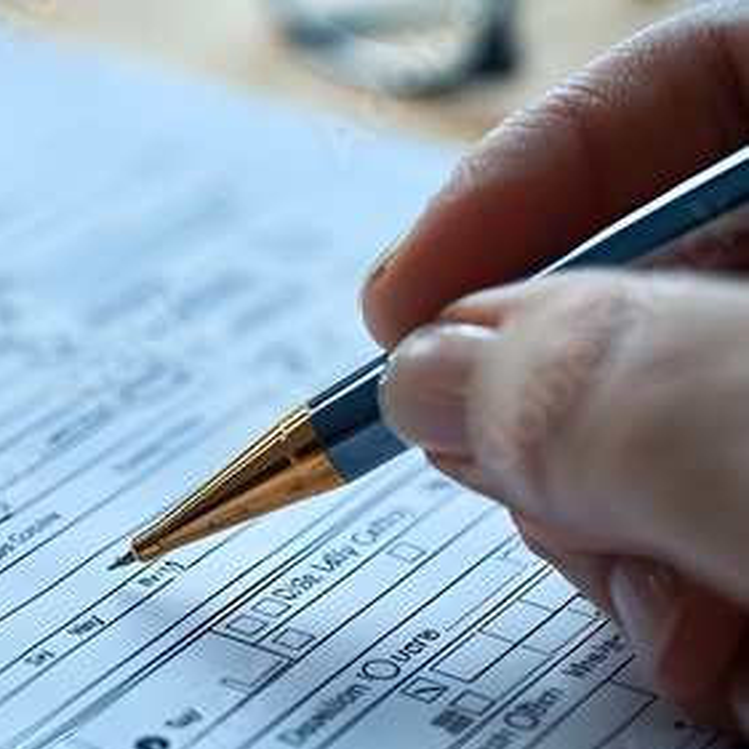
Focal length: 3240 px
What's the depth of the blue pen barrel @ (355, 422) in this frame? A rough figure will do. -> 33 cm
